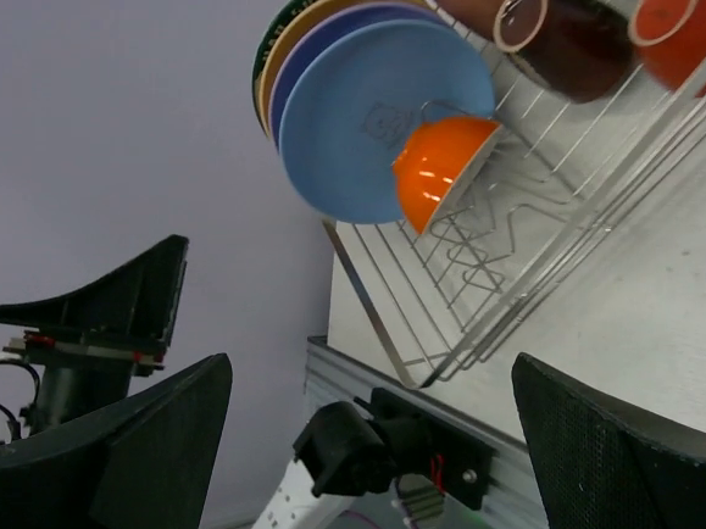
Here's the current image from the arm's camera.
Operator: Turning the photo upside down by flipping it top to bottom, on which side would the rack at pixel 573,167 appear, right or left?
Robot: right
Operator: To lose sight of the rack at pixel 573,167 as quickly as possible by panning, which way should the camera go, left or right?
Robot: left
